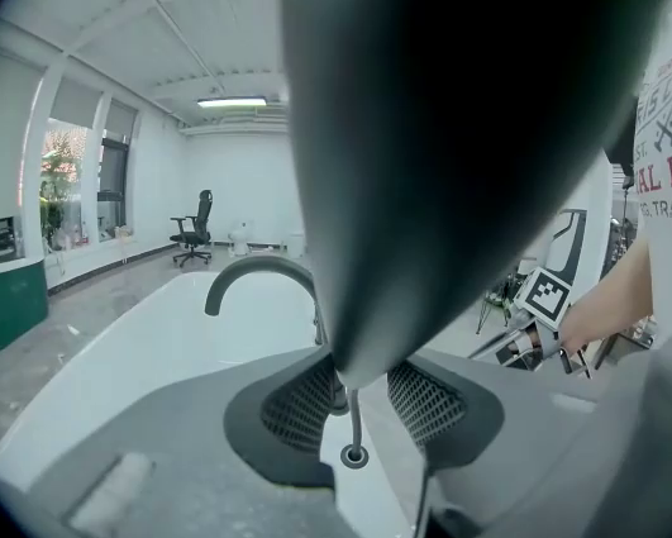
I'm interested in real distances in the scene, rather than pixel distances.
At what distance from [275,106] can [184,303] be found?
3548mm

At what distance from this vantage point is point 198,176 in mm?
3467

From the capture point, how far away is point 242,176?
11.847ft

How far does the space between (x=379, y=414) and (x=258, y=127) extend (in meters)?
4.499

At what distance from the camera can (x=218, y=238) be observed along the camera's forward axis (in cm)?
391.4

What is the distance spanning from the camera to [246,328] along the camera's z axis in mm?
965

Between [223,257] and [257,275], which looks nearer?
[257,275]

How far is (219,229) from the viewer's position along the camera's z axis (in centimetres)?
386.9

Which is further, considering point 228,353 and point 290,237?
point 290,237

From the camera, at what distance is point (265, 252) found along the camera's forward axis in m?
3.768

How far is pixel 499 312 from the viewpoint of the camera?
1.792 m

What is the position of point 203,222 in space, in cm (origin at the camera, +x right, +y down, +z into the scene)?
(-208.4, -68.9, 264.1)

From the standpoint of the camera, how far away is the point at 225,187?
3636mm

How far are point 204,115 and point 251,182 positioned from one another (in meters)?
1.871

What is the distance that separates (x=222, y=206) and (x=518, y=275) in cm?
543.1

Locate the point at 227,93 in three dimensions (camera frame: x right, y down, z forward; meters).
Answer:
(-1.898, -2.839, 2.208)

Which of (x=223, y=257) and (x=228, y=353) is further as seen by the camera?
(x=223, y=257)
